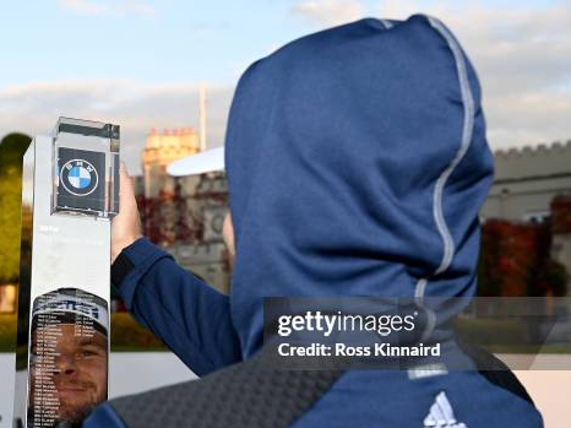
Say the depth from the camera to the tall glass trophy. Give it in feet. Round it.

6 ft

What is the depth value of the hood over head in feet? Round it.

5 ft

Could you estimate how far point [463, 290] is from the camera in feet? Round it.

5 ft

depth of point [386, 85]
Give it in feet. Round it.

5 ft

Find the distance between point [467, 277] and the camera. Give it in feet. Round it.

5 ft

